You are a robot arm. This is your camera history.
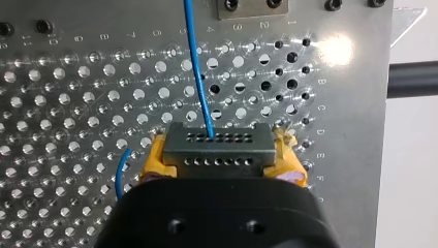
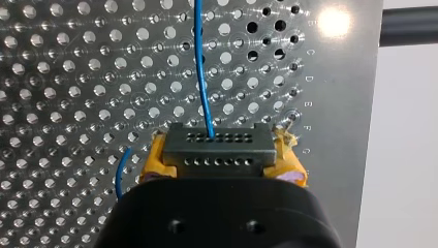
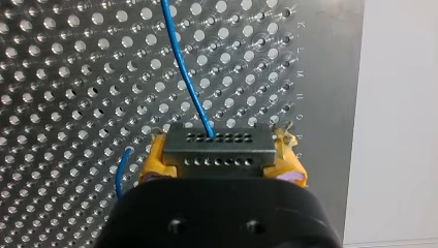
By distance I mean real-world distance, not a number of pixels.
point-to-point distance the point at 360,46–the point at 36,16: 26.8 cm
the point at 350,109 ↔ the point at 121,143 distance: 21.8 cm
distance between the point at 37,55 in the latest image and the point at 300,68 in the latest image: 22.5 cm
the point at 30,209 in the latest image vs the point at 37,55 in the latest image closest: the point at 37,55 in the latest image
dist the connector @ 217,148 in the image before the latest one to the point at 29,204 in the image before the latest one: 24.6 cm
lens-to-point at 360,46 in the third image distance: 26.0 cm
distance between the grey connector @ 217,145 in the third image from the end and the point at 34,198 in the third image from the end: 23.0 cm
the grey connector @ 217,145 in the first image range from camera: 12.4 cm
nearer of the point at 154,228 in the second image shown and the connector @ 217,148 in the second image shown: the point at 154,228 in the second image shown
